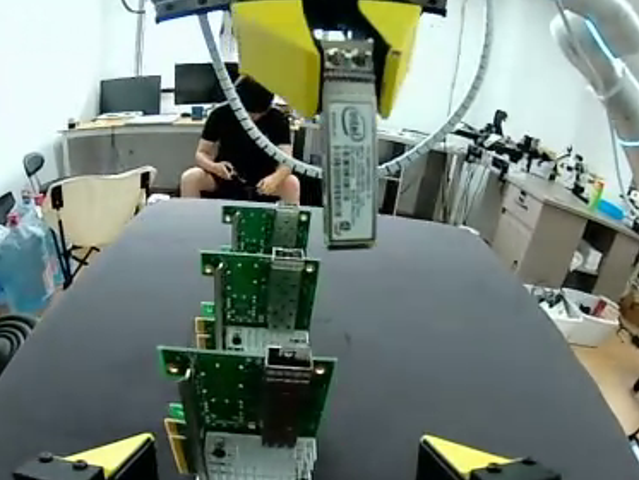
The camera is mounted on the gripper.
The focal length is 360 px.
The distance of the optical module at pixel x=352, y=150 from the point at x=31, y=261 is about 181.9 centimeters.
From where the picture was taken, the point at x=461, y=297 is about 48.6 centimeters away.
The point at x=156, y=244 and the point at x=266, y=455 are 44.3 centimeters apart.
